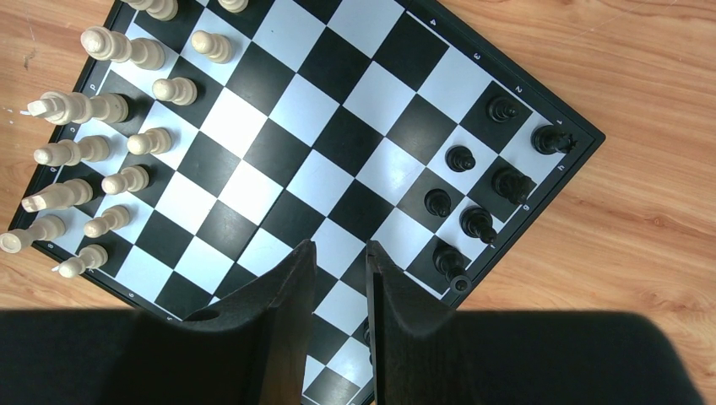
Prompt: What's the z-distance of the surface at column 313, row 181 from the camera? Round it. Don't use digits.
Response: twenty-three centimetres

Prompt: Is the surface at column 175, row 218 out past 10 centimetres from the camera? True or false?
Response: true

Prompt: How far back from the lens is the surface at column 63, row 175? Round it. Don't use digits.
Response: twenty-four centimetres

Prompt: Looking at this photo, what's the depth of the surface at column 57, row 215? Round it. Don't use digits.
Response: twenty-four centimetres

Prompt: what depth is the surface at column 20, row 132 at
Round it. Don't use digits.
Response: twenty-five centimetres

Prompt: the depth at the surface at column 149, row 287? Round it. Don't use digits.
Response: twenty-five centimetres

Prompt: Quick one: depth of the surface at column 78, row 31? Round it. Don't use digits.
Response: twenty-three centimetres

